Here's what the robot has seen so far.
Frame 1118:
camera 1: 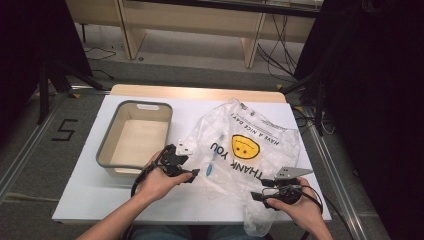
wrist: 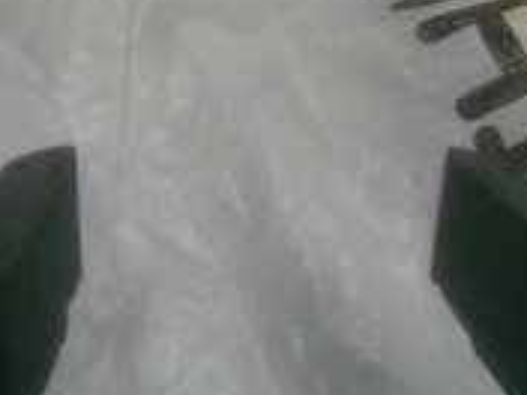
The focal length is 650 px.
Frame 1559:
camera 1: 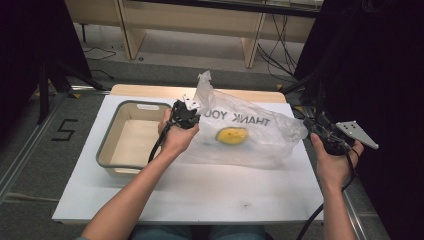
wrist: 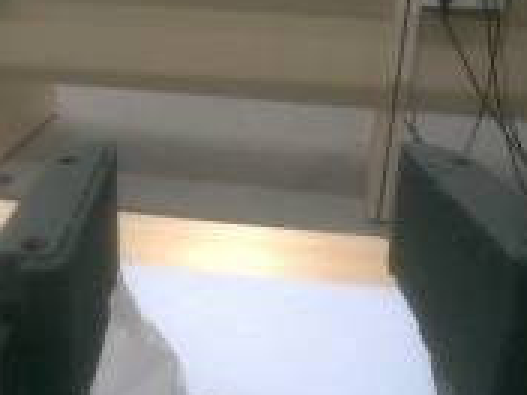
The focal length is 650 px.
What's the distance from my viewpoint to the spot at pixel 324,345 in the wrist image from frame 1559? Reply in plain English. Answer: The camera depth at the spot at pixel 324,345 in the wrist image from frame 1559 is 403 mm.
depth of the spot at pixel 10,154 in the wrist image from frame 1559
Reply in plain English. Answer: The distance from the camera to the spot at pixel 10,154 in the wrist image from frame 1559 comes out to 2024 mm.
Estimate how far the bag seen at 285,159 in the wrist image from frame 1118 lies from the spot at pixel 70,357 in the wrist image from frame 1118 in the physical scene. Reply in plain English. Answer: The real-world distance between the spot at pixel 70,357 in the wrist image from frame 1118 and the bag seen at 285,159 in the wrist image from frame 1118 is approximately 70 mm.
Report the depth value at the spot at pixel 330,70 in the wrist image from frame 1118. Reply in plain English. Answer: Relative to the camera, the spot at pixel 330,70 in the wrist image from frame 1118 sits at a depth of 175 mm.
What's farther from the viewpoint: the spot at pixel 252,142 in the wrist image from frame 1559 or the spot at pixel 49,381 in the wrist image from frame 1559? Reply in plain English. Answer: Out of the spot at pixel 252,142 in the wrist image from frame 1559 and the spot at pixel 49,381 in the wrist image from frame 1559, the one further from the camera is the spot at pixel 252,142 in the wrist image from frame 1559.
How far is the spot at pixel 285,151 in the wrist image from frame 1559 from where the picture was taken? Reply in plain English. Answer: The distance from the camera to the spot at pixel 285,151 in the wrist image from frame 1559 comes out to 2170 mm.
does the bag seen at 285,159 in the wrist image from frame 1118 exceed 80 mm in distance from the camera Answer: yep
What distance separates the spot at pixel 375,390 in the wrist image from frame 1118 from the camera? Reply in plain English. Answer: The distance from the camera to the spot at pixel 375,390 in the wrist image from frame 1118 comes out to 141 mm.
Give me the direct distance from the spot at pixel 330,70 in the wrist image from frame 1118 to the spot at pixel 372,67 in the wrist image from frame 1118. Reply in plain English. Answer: Straight-line distance, the spot at pixel 330,70 in the wrist image from frame 1118 to the spot at pixel 372,67 in the wrist image from frame 1118: 11 mm.
